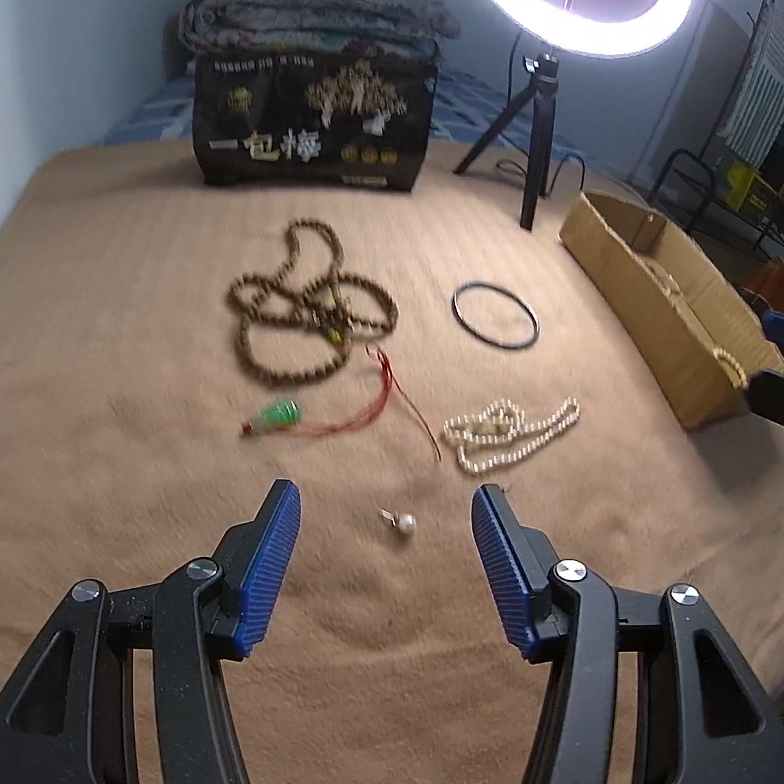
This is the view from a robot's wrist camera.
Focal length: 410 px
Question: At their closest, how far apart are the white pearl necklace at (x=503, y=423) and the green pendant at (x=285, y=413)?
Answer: 8.1cm

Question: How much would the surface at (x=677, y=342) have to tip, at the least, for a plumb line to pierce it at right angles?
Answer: 78 degrees

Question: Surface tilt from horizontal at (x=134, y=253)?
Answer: 0 degrees

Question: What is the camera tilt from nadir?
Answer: 37 degrees

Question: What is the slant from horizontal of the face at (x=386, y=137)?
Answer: 73 degrees

